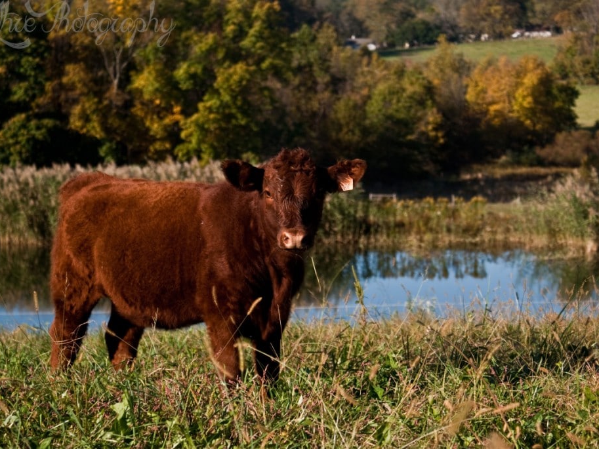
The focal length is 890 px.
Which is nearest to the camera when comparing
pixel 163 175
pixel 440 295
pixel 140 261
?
pixel 140 261

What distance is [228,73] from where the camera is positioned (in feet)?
134

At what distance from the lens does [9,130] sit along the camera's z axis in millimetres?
38074

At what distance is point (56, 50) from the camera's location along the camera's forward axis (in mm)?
41628

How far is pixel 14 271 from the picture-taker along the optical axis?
1927 cm

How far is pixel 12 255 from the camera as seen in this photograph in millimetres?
21872

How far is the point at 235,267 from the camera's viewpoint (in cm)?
576

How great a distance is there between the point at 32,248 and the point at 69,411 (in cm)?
1941

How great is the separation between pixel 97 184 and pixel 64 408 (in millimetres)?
2840

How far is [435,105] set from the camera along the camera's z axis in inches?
2385

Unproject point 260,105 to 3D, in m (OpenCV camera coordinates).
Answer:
(-1.91, -5.77, 43.42)

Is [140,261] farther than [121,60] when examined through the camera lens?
No

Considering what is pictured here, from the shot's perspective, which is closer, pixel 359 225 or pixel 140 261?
pixel 140 261

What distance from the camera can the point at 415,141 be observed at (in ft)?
181

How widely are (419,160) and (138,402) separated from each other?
49553 mm

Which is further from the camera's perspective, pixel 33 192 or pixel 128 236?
pixel 33 192

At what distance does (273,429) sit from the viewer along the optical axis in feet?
13.9

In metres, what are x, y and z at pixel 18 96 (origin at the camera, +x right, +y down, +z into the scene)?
(-12.21, -5.58, 38.89)

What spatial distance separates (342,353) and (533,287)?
11.7 m

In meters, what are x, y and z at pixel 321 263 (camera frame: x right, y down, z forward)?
(0.52, 0.91, 21.01)

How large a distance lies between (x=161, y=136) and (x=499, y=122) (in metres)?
27.8

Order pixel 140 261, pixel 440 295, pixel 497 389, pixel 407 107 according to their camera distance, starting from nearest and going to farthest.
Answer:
pixel 497 389, pixel 140 261, pixel 440 295, pixel 407 107

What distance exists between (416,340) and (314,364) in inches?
63.0
